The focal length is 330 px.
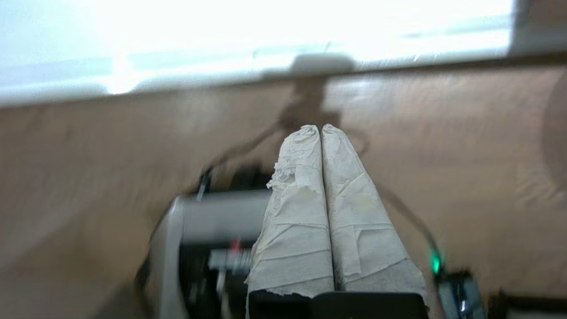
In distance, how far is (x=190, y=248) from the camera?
69.4 cm

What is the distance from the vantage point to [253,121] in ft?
2.786

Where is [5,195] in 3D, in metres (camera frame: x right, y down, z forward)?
(-0.959, 0.122, 1.106)

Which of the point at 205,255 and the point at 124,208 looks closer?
the point at 205,255

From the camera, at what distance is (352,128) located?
79.9 cm

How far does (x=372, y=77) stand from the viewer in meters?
0.756

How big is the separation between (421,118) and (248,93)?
1.421ft

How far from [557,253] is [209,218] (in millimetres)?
865

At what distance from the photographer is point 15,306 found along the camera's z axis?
1.177 metres

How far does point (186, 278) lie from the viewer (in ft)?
2.325

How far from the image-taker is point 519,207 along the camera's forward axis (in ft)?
2.513

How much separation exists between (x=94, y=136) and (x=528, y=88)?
115.5 centimetres

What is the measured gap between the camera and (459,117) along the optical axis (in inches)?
29.13

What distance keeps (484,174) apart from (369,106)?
32.6 cm

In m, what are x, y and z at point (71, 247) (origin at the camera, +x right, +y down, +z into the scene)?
(-0.729, 0.302, 1.106)

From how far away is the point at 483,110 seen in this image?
72.3 centimetres

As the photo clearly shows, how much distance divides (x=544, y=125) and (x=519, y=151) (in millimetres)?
77

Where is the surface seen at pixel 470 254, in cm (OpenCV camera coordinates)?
(49.5, 25.3, 82.8)

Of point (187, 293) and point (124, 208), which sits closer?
point (187, 293)

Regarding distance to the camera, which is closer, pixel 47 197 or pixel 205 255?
pixel 205 255

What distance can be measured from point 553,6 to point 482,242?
0.563 meters
